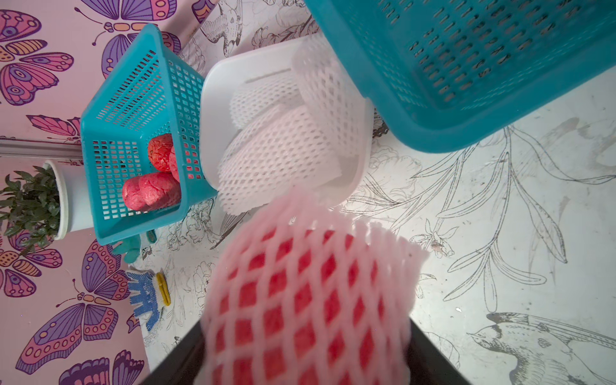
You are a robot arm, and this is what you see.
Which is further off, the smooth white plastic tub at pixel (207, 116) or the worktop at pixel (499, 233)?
The smooth white plastic tub.
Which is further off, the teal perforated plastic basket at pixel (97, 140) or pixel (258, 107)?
The teal perforated plastic basket at pixel (97, 140).
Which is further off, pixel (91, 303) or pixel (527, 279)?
Pixel (91, 303).
